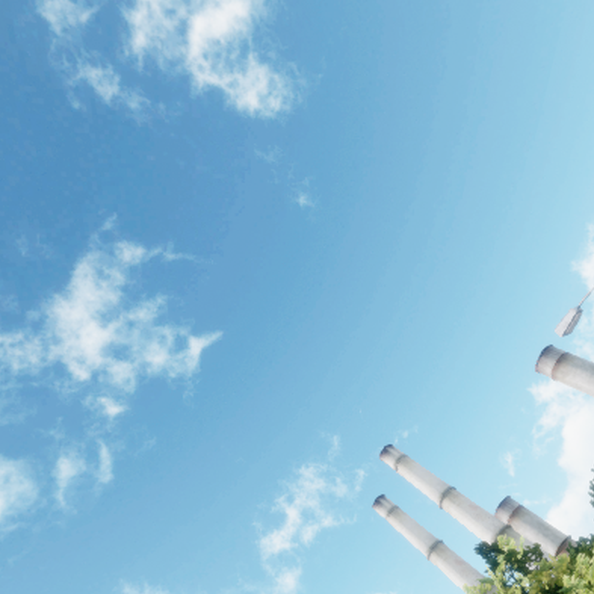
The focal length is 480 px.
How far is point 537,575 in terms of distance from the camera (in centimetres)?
1280

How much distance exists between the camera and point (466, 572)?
134 feet

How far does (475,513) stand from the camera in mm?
39173

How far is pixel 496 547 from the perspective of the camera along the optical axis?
45.1 feet

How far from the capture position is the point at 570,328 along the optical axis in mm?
12699

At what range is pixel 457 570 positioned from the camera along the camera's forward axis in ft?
136

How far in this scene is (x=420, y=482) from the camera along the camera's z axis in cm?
4397
